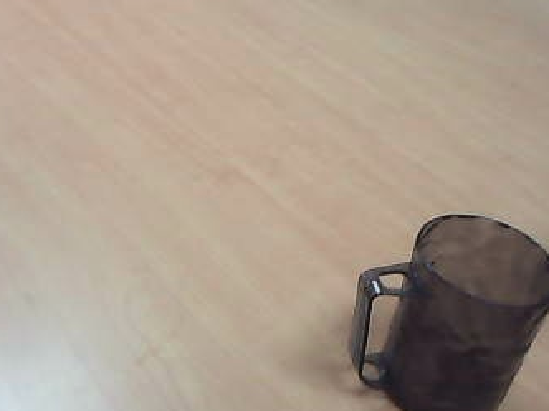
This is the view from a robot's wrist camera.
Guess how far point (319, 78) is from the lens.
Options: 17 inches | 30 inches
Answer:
30 inches
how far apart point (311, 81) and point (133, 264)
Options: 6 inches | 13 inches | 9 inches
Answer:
13 inches
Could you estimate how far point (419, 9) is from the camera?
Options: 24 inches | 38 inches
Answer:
38 inches
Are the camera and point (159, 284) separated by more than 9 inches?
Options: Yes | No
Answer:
Yes
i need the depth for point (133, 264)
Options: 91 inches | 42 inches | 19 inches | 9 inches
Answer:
19 inches
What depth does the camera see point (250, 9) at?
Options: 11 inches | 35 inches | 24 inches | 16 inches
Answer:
35 inches
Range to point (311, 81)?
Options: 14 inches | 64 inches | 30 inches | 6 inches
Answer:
30 inches
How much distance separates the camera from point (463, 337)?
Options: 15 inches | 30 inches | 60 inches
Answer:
15 inches
